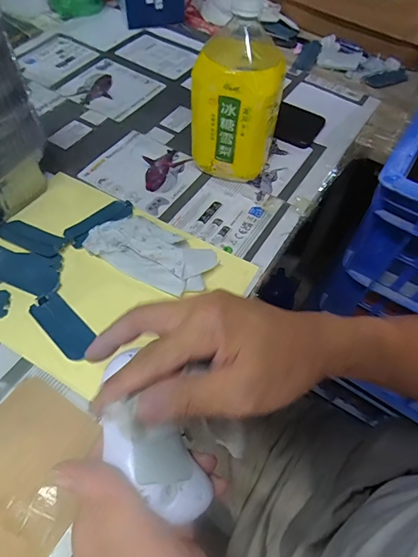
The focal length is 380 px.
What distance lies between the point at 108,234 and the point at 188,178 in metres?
0.14

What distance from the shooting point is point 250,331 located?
23.8cm

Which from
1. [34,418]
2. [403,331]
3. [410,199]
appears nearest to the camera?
[403,331]

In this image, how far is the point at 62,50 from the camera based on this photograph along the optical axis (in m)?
0.64

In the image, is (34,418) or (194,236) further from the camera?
(194,236)

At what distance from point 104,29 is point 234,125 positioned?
1.521 feet

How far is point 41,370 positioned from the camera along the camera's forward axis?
349 mm

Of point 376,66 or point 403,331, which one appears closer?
point 403,331

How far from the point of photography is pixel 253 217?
46.8 cm

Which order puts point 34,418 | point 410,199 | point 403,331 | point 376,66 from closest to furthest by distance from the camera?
point 403,331
point 34,418
point 410,199
point 376,66

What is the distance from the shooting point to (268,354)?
0.776 feet

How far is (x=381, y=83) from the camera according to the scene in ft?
2.14

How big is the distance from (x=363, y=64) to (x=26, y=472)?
0.76 m

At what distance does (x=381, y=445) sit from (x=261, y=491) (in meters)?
0.16

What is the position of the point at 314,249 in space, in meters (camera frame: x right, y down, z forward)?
(0.343, -0.093, 1.238)

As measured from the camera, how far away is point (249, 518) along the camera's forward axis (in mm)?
433

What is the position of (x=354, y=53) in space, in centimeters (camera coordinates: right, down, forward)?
(26.6, -41.0, 69.0)

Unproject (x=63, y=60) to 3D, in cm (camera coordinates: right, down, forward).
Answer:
(-24.4, -36.5, 63.0)

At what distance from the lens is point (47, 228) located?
43.5 cm

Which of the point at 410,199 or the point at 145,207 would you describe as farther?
the point at 145,207

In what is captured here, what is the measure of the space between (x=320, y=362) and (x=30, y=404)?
0.816ft

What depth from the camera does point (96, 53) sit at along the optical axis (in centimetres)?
64.4

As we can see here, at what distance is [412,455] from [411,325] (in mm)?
250
